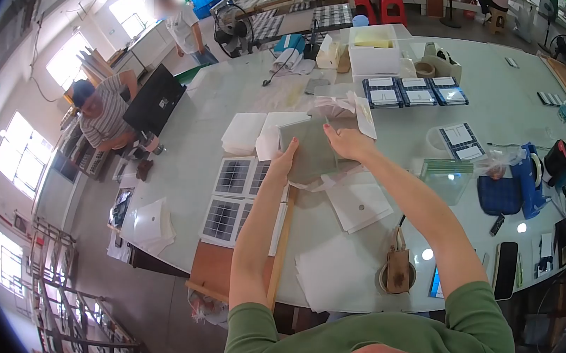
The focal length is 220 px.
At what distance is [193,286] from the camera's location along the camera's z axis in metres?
0.55

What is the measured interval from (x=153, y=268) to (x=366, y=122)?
45.71 inches

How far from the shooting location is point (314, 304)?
456mm

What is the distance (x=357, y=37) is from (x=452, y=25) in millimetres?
2791

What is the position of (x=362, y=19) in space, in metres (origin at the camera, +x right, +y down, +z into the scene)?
(0.295, -0.596, 0.620)

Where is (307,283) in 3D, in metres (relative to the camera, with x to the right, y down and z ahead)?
(0.056, 0.262, 0.479)

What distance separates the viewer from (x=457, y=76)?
0.52 metres

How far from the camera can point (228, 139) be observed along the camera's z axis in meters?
0.73

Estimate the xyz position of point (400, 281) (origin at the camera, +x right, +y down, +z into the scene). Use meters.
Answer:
(0.259, 0.245, 0.394)

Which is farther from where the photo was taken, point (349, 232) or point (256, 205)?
point (349, 232)

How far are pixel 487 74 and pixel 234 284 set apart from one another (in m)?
1.35

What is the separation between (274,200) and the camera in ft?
1.56

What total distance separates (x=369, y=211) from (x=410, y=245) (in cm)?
14.2

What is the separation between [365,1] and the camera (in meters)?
1.81

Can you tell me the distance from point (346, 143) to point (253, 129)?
39.2 centimetres

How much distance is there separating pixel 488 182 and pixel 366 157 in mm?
448

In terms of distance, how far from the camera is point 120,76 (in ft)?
3.43

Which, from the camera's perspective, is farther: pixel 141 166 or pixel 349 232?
pixel 141 166

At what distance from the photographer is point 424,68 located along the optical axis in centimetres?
61.9

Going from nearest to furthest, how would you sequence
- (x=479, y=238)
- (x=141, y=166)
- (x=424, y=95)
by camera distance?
(x=479, y=238) < (x=424, y=95) < (x=141, y=166)

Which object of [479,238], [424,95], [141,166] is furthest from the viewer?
[141,166]

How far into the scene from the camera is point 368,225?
510mm

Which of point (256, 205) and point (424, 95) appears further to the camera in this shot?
point (424, 95)
